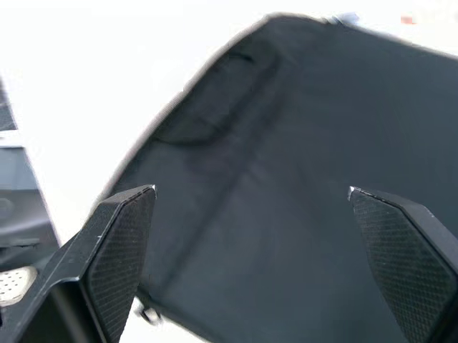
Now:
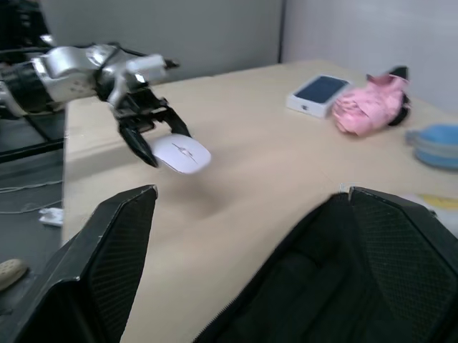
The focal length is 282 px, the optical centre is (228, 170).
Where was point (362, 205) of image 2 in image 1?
on the gripper
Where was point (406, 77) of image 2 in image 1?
out of view
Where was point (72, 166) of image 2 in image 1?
out of view
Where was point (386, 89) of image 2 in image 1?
out of view
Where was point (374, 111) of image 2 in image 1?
out of view
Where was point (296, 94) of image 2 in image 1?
out of view
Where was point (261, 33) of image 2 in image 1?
out of view
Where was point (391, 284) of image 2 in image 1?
on the gripper
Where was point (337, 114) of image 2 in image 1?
out of view
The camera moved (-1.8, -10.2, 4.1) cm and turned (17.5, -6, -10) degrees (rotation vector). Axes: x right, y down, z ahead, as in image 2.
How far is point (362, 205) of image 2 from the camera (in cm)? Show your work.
In image 1: it moves with the camera, so can't triangulate
Depth by eye ≈ 9.4 cm
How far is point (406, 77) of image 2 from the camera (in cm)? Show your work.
In image 1: out of view, so can't triangulate
Depth by eye ≈ 53.6 cm
